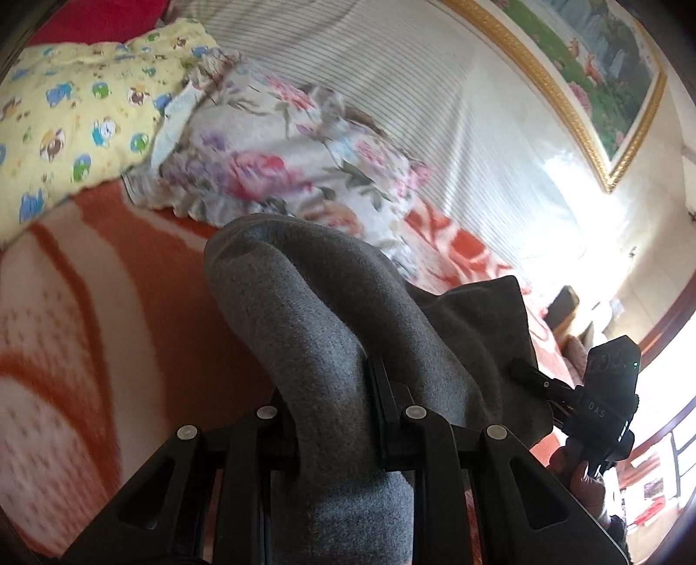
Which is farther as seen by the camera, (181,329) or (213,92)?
(213,92)

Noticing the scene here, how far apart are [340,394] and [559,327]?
1.46 meters

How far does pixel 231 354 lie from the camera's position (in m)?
0.21

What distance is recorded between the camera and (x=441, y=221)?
560mm

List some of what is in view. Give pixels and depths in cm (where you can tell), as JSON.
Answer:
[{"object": "yellow cartoon-print pillow", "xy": [73, 117]}, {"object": "floral pillow", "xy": [278, 152], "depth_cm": 30.0}, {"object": "striped white headboard", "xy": [391, 73], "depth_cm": 34.5}, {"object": "red cloth", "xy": [95, 17]}]

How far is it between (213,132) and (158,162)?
7.6 centimetres

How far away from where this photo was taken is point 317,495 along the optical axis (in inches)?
2.48

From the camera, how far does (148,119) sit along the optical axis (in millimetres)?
194

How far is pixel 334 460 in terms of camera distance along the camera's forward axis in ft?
0.23

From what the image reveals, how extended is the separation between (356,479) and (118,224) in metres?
0.30

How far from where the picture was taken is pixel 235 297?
0.12 meters

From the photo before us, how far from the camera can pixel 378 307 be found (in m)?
0.14

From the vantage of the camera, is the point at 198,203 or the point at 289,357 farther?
the point at 198,203

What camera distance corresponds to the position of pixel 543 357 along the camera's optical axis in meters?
0.56

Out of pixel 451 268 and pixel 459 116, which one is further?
pixel 451 268

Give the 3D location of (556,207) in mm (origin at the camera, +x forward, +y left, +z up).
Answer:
(600, -664, 260)

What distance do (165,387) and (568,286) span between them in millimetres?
1588

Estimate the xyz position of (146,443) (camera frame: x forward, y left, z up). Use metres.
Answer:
(0.128, 0.139, -0.108)
